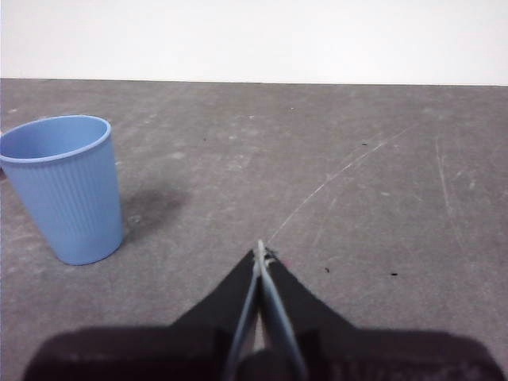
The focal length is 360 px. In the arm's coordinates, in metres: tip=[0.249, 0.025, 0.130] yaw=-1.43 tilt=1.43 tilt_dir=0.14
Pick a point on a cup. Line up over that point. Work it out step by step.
Cup: pixel (66, 188)
Where the gripper would land: below the image
Offset right in the image ≈ -0.136 m
Offset up in the image ≈ 0.118 m
Image right, in the arm's axes = (cos(yaw), sin(yaw)) = (cos(-1.43), sin(-1.43)) = (0.140, -0.990)
Image up, in the arm's axes = (-sin(yaw), cos(yaw)) = (0.990, 0.140)
Move = offset right * image right + offset up * image up = -0.136 * (0.140, -0.990) + 0.118 * (0.990, 0.140) = (0.098, 0.151) m
Target = tip + move = (0.249, 0.025) + (0.098, 0.151) = (0.347, 0.176) m
Length of the move = sqrt(0.098^2 + 0.151^2) = 0.180 m
Lined up to begin with (within 0.02 m)? 0.180 >= 0.02, so no
